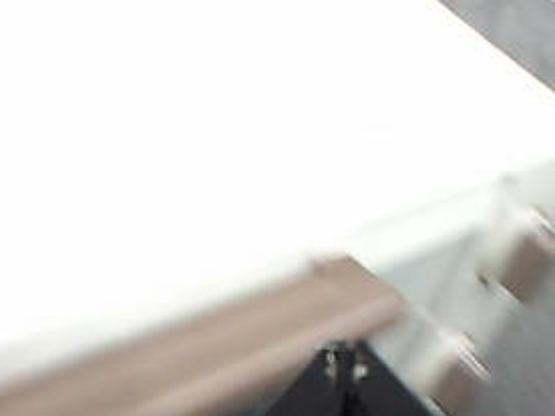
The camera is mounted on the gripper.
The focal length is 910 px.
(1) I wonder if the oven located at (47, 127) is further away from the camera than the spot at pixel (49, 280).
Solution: Yes
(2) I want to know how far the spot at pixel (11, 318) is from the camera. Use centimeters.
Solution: 21.0cm
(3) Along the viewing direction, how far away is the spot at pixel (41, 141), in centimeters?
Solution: 25.7cm
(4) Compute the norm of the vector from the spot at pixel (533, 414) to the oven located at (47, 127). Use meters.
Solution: 0.367m
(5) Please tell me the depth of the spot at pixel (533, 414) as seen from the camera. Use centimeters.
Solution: 52.4cm
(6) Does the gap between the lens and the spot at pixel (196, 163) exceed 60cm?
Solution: No
